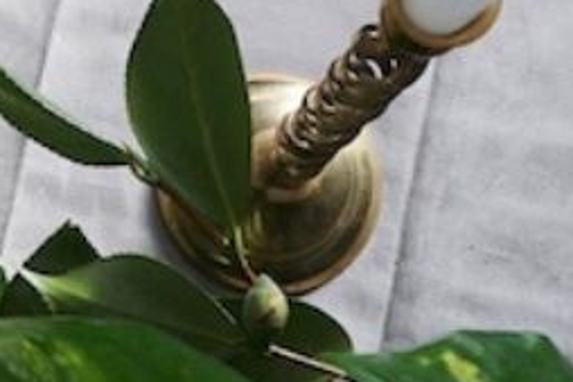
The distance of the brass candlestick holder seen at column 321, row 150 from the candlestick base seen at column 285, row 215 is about 0.08 meters.
